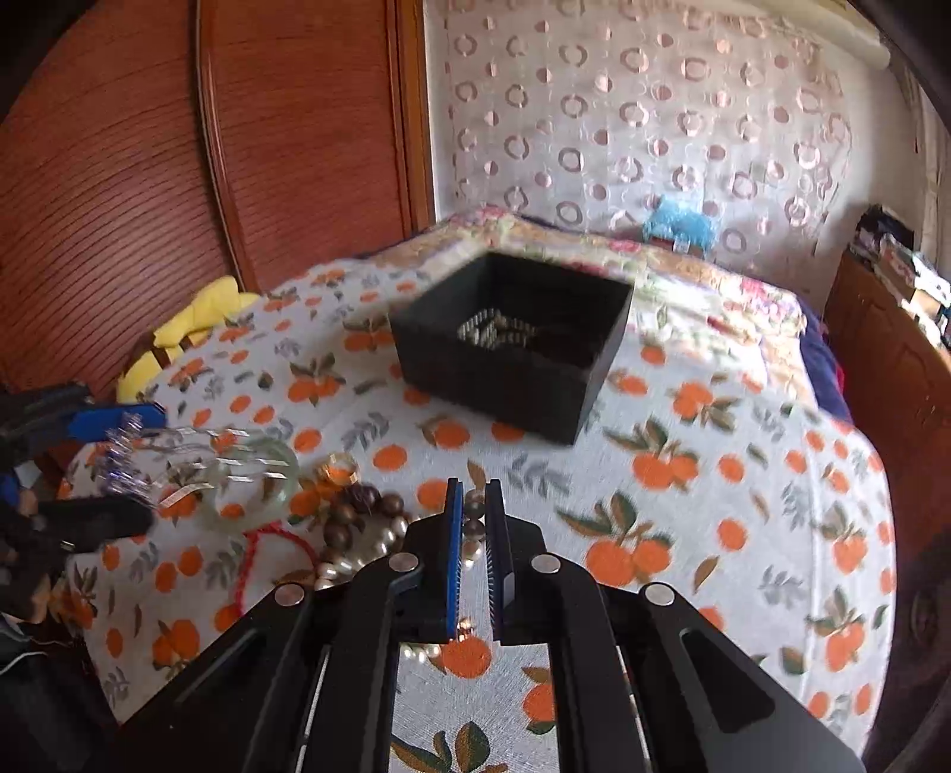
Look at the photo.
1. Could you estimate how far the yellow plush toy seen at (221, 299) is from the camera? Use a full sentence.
The scene depth at the yellow plush toy seen at (221, 299) is 54.6 cm.
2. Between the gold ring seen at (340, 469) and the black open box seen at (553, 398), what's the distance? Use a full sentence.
The direct distance between the gold ring seen at (340, 469) and the black open box seen at (553, 398) works out to 12.9 cm.
